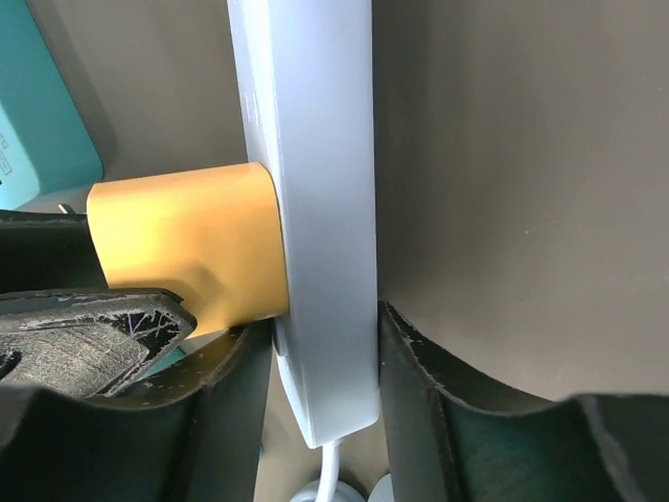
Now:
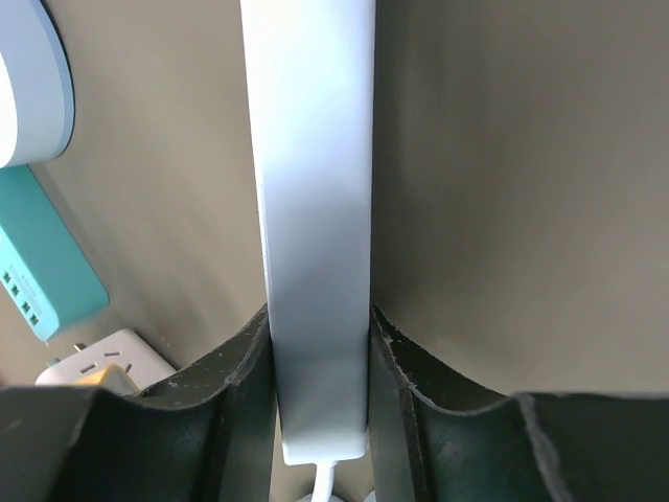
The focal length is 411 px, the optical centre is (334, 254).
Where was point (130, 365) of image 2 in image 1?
hidden
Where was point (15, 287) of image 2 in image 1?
out of view
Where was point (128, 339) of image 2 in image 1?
hidden
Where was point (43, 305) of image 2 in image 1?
[17, 163]
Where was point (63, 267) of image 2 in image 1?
[51, 119]
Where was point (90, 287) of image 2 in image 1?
[84, 154]
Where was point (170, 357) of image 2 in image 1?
hidden
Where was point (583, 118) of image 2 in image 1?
out of view
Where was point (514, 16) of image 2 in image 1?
out of view
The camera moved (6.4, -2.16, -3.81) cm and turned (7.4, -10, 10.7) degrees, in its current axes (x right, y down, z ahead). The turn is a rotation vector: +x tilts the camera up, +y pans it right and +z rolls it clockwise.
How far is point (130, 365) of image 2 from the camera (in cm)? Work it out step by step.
Same point in image 1: hidden, so can't triangulate
Depth ≈ 23.1 cm
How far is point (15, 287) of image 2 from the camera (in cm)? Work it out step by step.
Same point in image 1: out of view, so can't triangulate
Depth ≈ 25.6 cm
